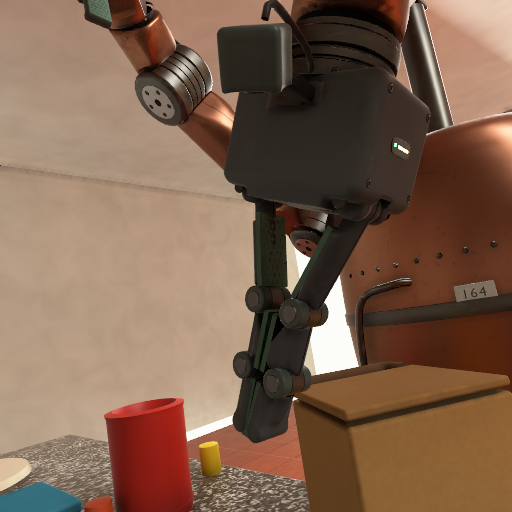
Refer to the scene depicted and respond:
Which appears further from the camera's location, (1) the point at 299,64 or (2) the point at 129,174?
(2) the point at 129,174

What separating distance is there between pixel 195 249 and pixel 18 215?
7.076 ft

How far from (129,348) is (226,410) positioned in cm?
159.7

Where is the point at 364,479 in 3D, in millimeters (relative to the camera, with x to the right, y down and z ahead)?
(74, 152, 281)

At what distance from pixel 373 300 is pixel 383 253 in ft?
0.230

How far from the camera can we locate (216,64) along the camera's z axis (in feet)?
10.027

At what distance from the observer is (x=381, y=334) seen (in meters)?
0.583

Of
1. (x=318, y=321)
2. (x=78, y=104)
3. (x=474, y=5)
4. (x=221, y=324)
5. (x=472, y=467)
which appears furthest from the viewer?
(x=221, y=324)

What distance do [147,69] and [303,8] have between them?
52.2 cm

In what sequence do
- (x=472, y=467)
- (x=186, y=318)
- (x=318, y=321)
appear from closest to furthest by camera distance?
1. (x=318, y=321)
2. (x=472, y=467)
3. (x=186, y=318)

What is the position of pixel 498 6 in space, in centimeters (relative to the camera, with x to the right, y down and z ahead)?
(170.1, -175.0, 290.3)

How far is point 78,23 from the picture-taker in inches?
97.23

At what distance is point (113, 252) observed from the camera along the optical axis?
474.3 cm

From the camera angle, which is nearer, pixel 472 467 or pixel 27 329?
pixel 472 467

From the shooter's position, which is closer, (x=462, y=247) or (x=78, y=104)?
(x=462, y=247)

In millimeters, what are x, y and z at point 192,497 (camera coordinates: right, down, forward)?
(-78, 297, 510)

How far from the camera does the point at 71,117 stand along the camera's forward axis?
3.454 meters

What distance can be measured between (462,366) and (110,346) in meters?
4.456

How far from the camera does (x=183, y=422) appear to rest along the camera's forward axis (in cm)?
52.3

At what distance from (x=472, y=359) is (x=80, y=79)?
3.237m

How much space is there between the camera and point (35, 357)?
12.946ft

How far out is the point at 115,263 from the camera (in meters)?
4.731

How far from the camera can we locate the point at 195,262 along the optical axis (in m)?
5.540
